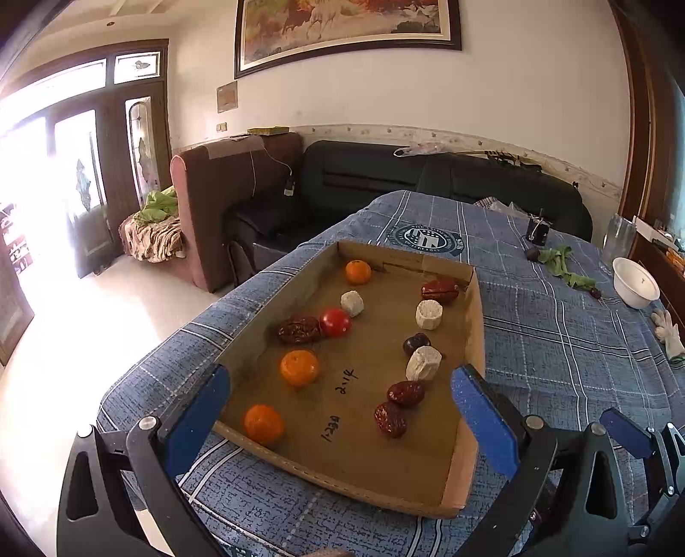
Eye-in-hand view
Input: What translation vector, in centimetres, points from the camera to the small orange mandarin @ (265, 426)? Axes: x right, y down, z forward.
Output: [-5.3, 9.7, 16.2]
